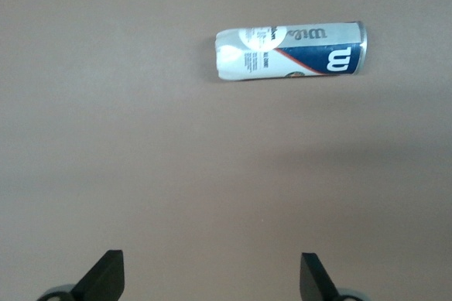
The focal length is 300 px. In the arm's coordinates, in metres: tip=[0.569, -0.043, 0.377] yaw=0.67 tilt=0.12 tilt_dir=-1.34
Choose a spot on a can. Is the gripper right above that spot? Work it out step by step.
Can: pixel (324, 49)
Spot straight below the gripper: (237, 148)
Gap right in the image ~ 0.129 m
Gap up in the image ~ 0.155 m
Image right, in the arm's axes = (cos(yaw), sin(yaw)) = (cos(0.67), sin(0.67)) = (0.784, 0.621)
Image up, in the arm's axes = (-sin(yaw), cos(yaw)) = (-0.621, 0.784)
Move = gap right * image right + gap up * image up = 0.129 * (0.784, 0.621) + 0.155 * (-0.621, 0.784) = (0.005, 0.202) m
New position = tip + move = (0.569, -0.043) + (0.005, 0.202) = (0.574, 0.159) m
Length of the move = sqrt(0.005**2 + 0.202**2) = 0.202 m
Lined up (within 0.02 m)? 0.202 >= 0.02, so no
